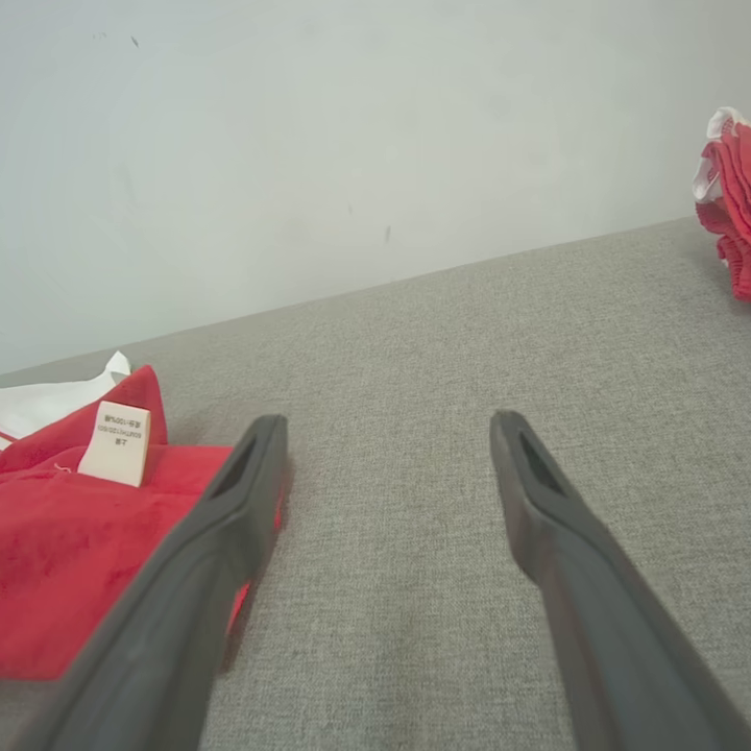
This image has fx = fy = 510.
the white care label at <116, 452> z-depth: 0.212m
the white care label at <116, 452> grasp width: 0.025m
